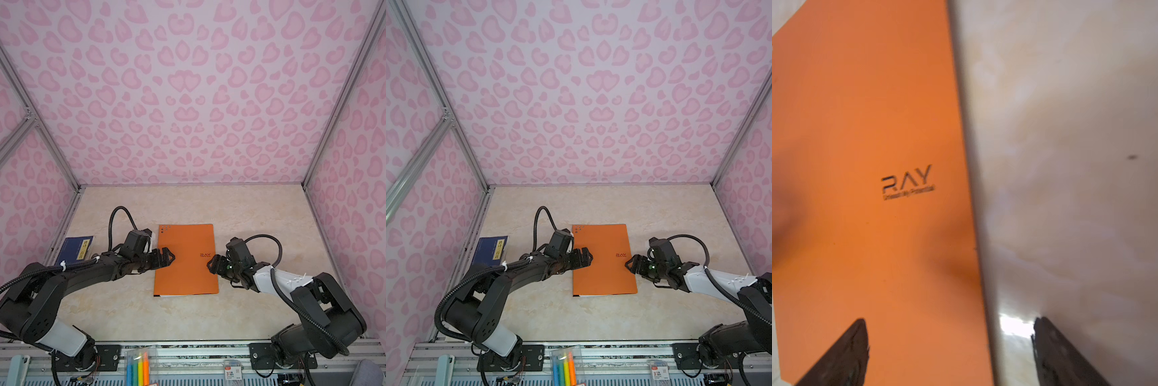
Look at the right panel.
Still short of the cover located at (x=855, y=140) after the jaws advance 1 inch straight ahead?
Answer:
Yep
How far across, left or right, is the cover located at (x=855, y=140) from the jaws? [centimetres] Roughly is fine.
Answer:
Laterally, the cover located at (x=855, y=140) lies away from the gripper tips by 6 centimetres left.
